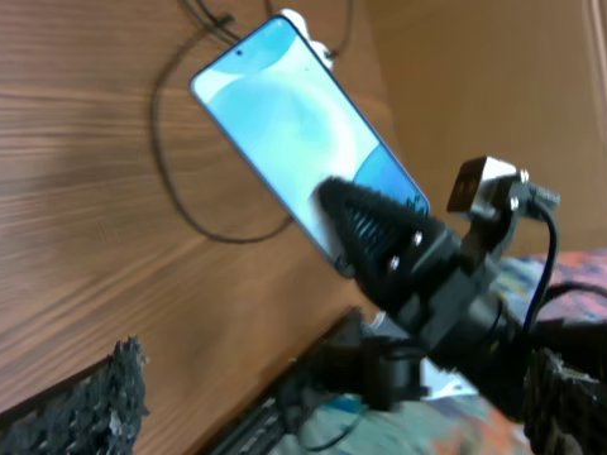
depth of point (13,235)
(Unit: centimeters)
32.9 cm or so.
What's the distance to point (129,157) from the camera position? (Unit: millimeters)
It's 415 mm away.
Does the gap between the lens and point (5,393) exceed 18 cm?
Yep.
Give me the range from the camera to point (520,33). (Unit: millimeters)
Somewhere near 801 mm.
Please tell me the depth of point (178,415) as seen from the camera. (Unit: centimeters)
Approximately 41.5 cm.
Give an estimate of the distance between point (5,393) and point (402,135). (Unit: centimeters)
About 88.3 cm.
